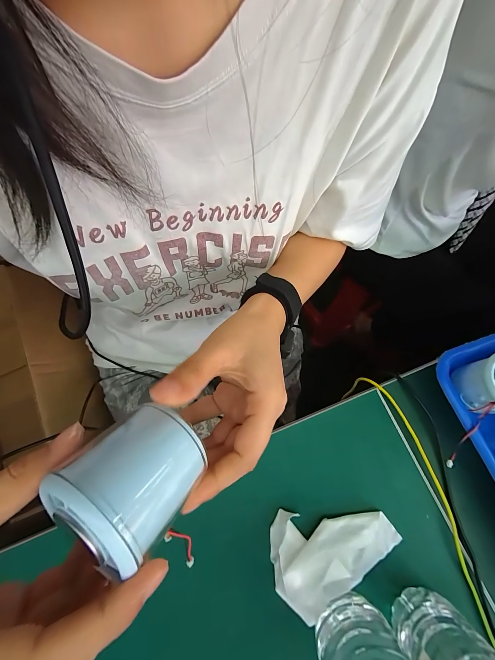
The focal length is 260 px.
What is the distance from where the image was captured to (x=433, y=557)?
0.242 m

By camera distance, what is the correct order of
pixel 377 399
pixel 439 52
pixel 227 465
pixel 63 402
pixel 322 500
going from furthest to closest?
1. pixel 63 402
2. pixel 377 399
3. pixel 322 500
4. pixel 439 52
5. pixel 227 465

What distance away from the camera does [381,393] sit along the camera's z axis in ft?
0.925

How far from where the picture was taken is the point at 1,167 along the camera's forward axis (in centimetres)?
14.2

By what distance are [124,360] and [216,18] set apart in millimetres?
376

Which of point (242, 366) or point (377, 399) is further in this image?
point (377, 399)

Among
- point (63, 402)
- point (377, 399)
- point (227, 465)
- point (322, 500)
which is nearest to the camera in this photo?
point (227, 465)

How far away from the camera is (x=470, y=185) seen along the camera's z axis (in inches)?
14.58

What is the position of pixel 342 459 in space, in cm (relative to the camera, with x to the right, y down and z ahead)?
(9.6, 13.2, 26.5)

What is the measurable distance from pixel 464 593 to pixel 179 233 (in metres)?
0.409

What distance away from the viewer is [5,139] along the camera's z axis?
0.449ft

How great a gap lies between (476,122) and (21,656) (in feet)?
1.674

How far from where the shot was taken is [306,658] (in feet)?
0.719

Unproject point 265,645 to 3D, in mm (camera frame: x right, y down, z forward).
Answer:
(16, 277, 228)

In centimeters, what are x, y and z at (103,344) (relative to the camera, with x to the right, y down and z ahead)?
(-22.2, 2.2, 40.0)

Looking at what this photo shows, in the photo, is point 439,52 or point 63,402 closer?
point 439,52

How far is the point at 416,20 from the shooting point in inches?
6.08

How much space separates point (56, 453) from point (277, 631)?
26.4 cm

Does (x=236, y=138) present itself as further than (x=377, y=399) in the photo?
No

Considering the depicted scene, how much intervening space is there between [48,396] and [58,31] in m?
0.405

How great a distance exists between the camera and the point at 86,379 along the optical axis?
427 millimetres

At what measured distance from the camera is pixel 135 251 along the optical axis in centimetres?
22.5

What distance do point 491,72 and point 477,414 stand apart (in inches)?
12.90
